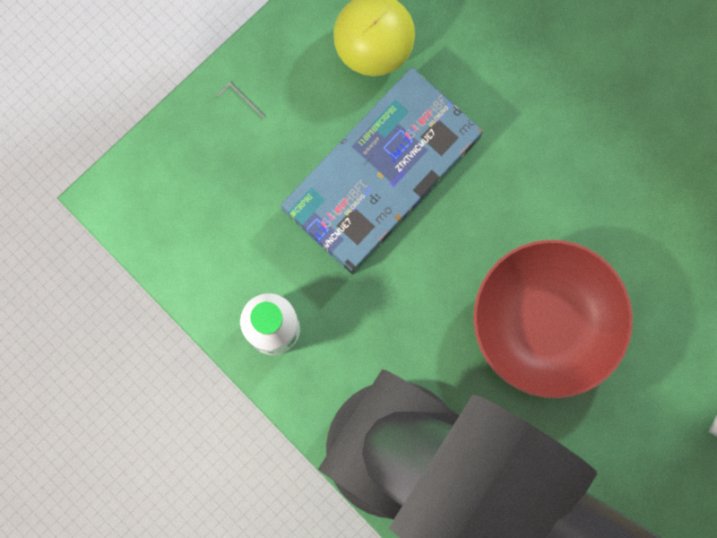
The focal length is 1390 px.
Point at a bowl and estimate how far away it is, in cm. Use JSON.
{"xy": [553, 318], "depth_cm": 138.8}
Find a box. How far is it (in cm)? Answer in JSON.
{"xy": [382, 170], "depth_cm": 137.6}
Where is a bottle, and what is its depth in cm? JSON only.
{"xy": [270, 324], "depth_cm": 127.6}
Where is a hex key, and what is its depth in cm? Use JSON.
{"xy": [241, 95], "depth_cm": 142.0}
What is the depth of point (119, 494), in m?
2.133
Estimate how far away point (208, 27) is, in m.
2.233
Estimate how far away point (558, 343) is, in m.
1.385
